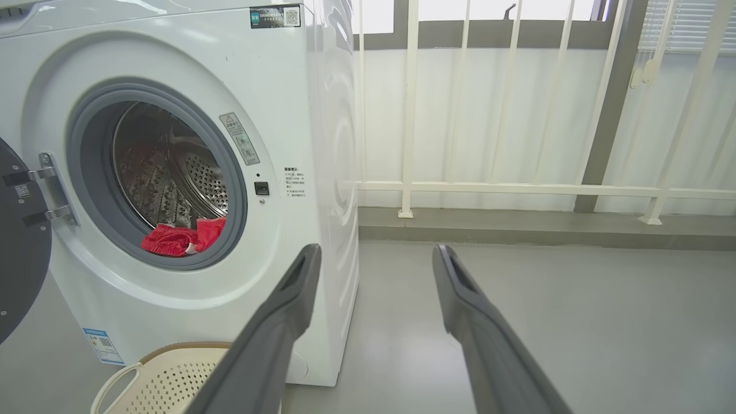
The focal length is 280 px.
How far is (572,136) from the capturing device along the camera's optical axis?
1.181 meters

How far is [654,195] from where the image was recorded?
1.161m

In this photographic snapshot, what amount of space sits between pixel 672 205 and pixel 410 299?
131.8cm

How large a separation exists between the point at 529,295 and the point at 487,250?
29.6cm

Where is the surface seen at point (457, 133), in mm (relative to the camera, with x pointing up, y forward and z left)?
(309, 1205, -404)

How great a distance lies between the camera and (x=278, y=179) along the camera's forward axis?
0.427 metres

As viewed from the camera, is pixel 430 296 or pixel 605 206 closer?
pixel 430 296

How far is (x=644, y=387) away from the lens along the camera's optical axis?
22.66 inches

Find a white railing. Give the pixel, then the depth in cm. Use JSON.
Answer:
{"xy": [517, 187], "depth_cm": 122.5}

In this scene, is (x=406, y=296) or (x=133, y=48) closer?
(x=133, y=48)

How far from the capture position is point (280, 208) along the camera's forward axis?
1.467ft

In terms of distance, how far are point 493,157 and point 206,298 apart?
46.10 inches

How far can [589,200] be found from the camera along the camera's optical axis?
132.0cm

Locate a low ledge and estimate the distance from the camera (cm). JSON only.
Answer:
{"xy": [547, 226], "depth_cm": 120.4}

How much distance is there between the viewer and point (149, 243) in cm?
53.1

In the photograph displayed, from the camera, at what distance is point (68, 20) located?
0.376 metres

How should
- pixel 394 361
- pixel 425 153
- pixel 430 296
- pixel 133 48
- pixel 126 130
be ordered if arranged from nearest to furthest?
pixel 133 48, pixel 126 130, pixel 394 361, pixel 430 296, pixel 425 153

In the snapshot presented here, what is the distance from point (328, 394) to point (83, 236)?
0.587 m

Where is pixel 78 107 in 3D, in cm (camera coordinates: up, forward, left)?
(15.7, 43.4, 45.8)
